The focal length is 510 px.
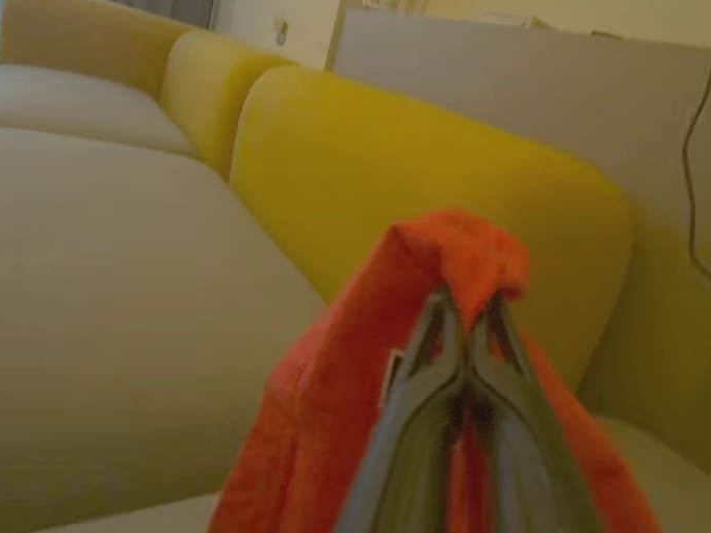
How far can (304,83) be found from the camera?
3.750 ft

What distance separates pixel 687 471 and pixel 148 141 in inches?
54.98

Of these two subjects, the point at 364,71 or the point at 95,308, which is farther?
the point at 364,71

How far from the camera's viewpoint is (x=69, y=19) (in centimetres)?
202.5

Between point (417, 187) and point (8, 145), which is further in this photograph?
point (8, 145)

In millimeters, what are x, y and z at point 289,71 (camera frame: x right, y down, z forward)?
(-160, -473, 1248)

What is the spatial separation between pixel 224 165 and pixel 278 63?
319mm

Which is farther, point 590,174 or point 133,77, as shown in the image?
point 133,77

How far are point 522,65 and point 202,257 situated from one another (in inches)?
25.65

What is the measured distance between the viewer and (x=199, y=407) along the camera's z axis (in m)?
0.605

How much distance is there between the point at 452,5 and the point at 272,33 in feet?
2.561

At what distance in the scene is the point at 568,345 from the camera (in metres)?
0.685

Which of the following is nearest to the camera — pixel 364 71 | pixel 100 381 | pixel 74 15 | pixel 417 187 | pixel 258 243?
pixel 100 381

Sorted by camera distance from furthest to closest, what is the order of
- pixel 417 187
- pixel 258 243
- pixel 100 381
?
pixel 258 243 > pixel 417 187 > pixel 100 381

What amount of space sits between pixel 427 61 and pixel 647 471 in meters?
0.950

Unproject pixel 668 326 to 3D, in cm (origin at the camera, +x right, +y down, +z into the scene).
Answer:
(41.5, 8.5, 62.7)

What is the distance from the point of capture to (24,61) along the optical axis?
2049 millimetres

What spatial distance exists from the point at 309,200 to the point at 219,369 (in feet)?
1.318

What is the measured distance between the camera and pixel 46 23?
2.015 m

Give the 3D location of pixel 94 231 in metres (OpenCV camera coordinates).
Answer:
(-0.391, -0.057, 0.859)

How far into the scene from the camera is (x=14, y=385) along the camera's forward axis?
547mm

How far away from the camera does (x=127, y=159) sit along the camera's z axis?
1237 mm

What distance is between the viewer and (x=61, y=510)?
522 mm
